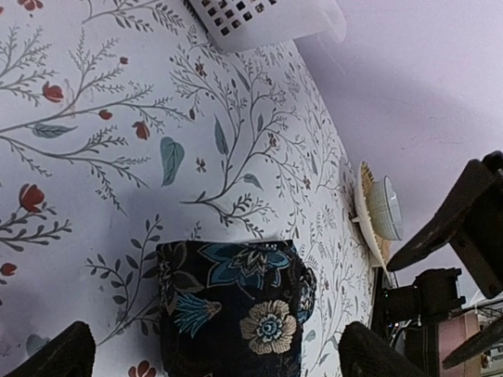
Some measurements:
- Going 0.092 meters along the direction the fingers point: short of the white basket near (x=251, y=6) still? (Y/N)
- Y
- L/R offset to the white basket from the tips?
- I'd say 0.026 meters to the right.
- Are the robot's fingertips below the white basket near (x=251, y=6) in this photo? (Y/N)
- Y.
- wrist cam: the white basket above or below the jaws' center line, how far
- I'd say 0.117 meters up.
